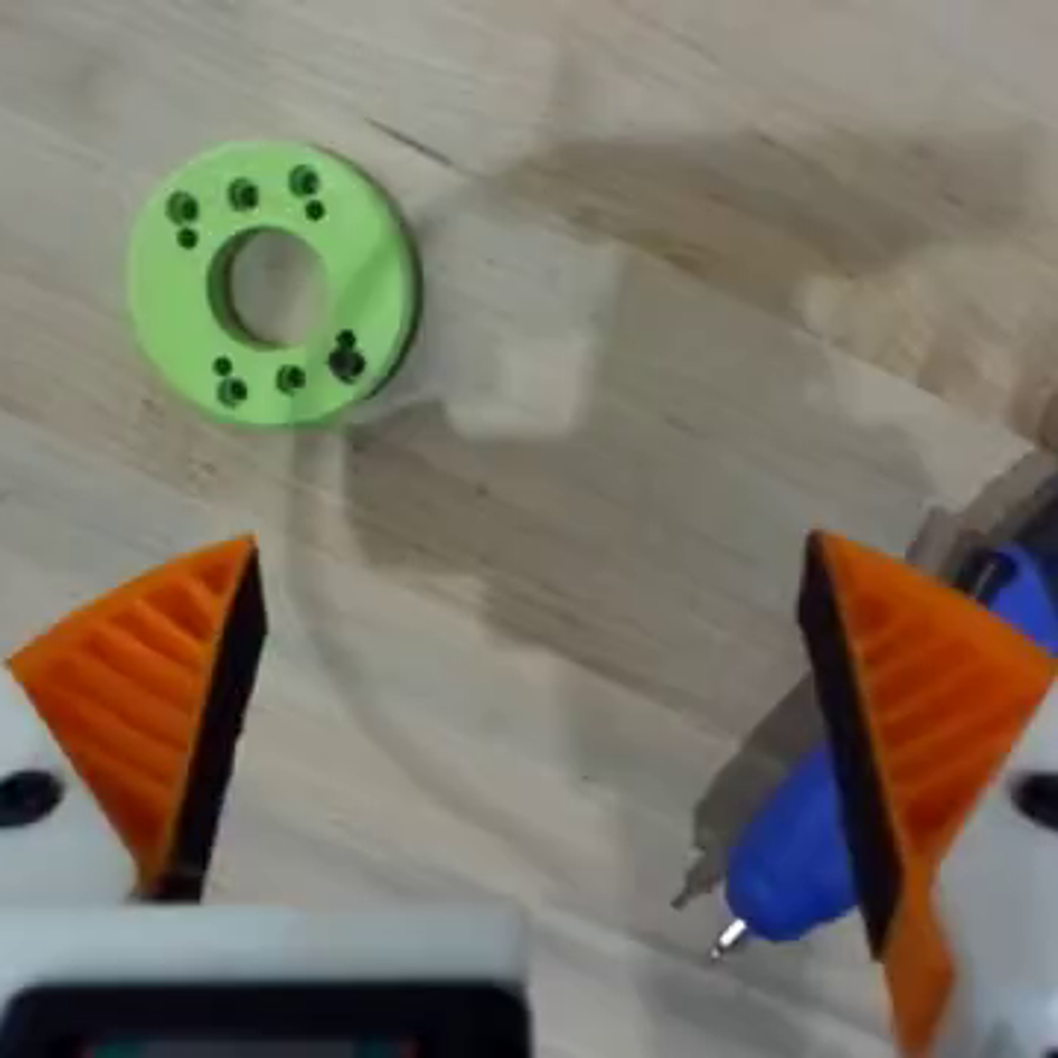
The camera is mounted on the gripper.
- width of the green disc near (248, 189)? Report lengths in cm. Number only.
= 8.8
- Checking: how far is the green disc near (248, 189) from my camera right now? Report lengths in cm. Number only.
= 33.1
